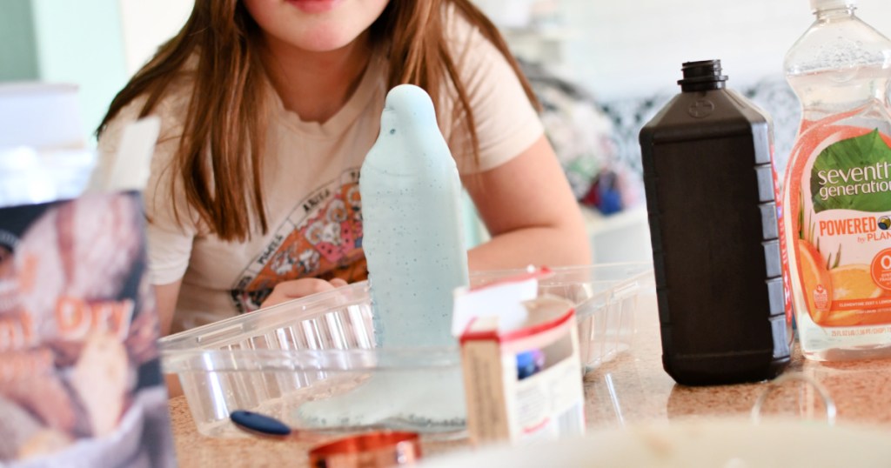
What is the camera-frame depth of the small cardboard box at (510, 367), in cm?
50.0
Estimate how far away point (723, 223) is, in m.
0.673
